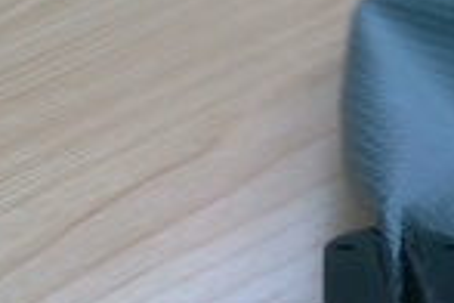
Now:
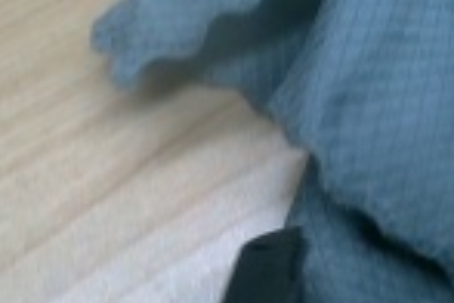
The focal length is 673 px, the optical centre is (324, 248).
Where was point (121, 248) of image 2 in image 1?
[50, 292]
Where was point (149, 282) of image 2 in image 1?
out of view
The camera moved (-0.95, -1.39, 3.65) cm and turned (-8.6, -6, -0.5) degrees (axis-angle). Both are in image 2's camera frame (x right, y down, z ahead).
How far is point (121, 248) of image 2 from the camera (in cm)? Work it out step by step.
Same point in image 1: (50, 292)
Lens distortion: small
With the camera's turn undone = (50, 292) rotated by (8.6, 6, 0.5) degrees = (129, 189)
Parallax in y = 189 − 248 = -59 px
Pixels from centre = 189 − 248 = -59 px
Depth = (focal length × move down − pixels from centre × move ahead) ÷ parallax = (673 × (-1.39) − (-59) × 3.65) ÷ (-59) = (-935.47 − (-215.35)) ÷ (-59) = -720.12 ÷ (-59) = 12.2 cm
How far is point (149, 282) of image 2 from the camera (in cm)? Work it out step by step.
Same point in image 1: out of view, so can't triangulate
Depth ≈ 12.0 cm
